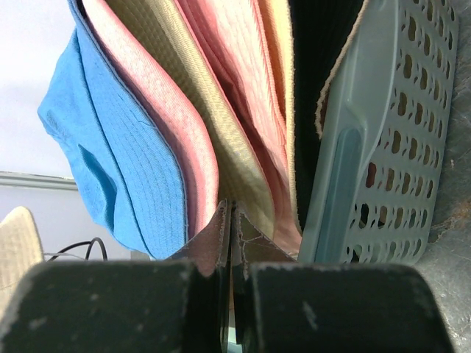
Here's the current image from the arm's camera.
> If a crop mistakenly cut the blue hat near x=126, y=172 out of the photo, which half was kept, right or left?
Right
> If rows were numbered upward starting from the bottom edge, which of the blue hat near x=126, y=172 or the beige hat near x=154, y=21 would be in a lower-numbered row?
The blue hat
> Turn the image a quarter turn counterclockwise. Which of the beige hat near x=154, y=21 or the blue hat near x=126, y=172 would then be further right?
The blue hat
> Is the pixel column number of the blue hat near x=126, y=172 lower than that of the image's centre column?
Yes
